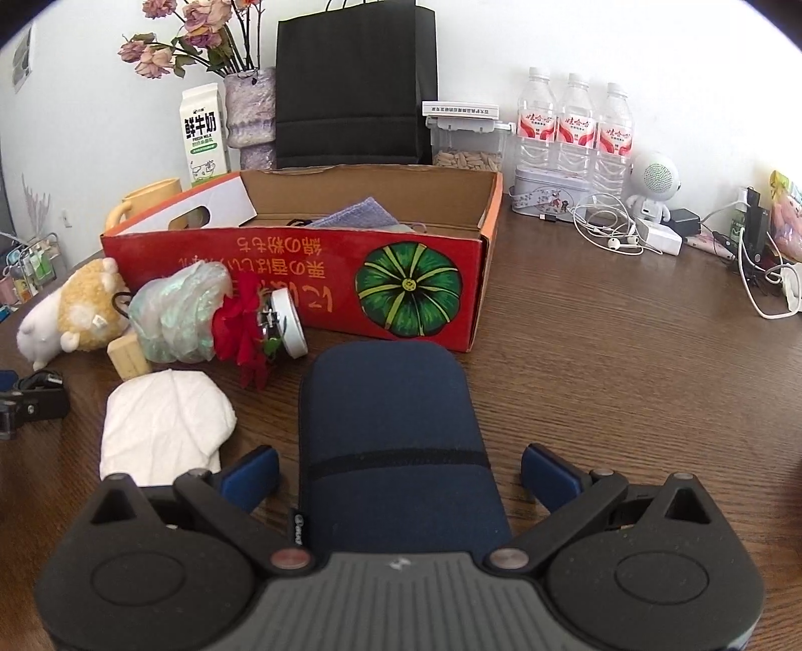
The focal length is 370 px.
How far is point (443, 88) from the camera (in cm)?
48.9
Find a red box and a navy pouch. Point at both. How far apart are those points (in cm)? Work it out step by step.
Red box: at (301, 266), depth ≈ 20.5 cm
Navy pouch: at (391, 431), depth ≈ 12.8 cm
Difference across the image ≈ 9.6 cm
Depth difference = 20.5 − 12.8 = 7.7 cm
Straight-line distance = √(difference across the image² + depth difference²) = √(9.6² + 7.7²) = 12.3 cm
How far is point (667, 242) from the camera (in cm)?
37.8
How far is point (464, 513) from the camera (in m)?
0.108
